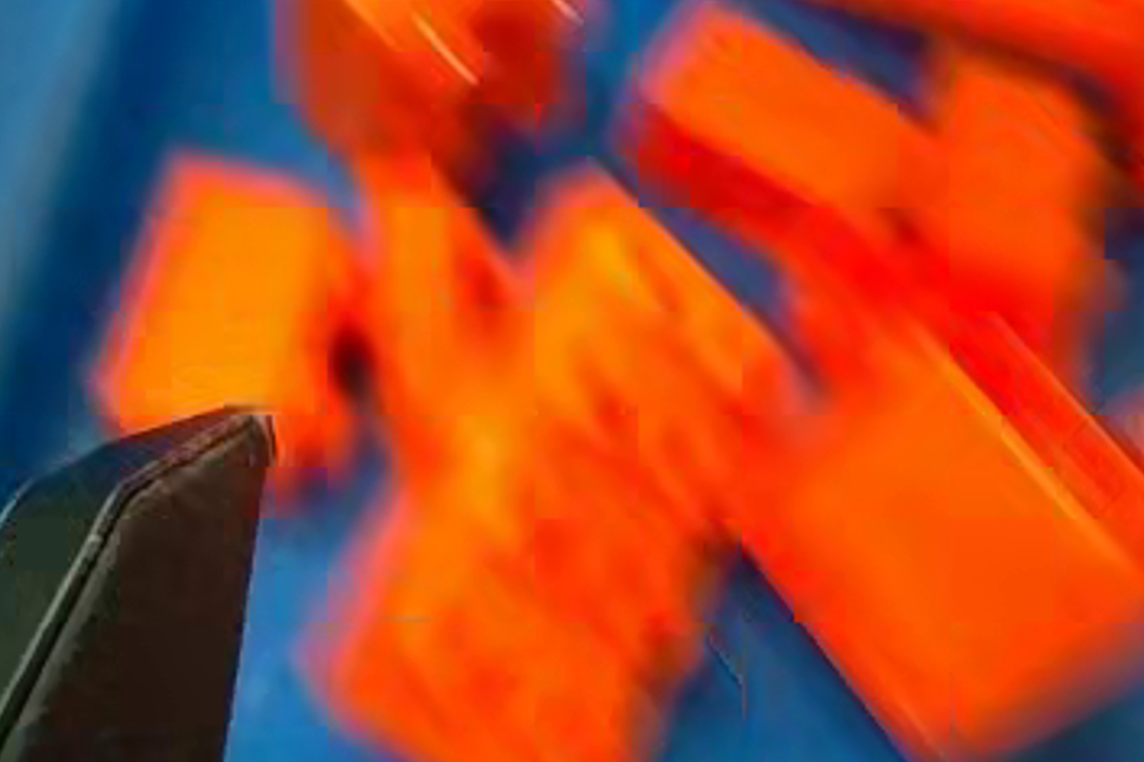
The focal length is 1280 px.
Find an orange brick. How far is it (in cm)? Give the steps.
Location: (234, 306)
Edge pixels: (128, 284), (334, 353)
Apparent size = sqrt((334 - 128)^2 + (353 - 284)^2) = 217 px
Real size: about 2.4 cm
Depth = focal length * real size / apparent size = 1280 * 2.4 / 217 = 14.2 cm
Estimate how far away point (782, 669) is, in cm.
14.2
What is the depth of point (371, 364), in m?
0.150
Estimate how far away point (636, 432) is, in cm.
13.5
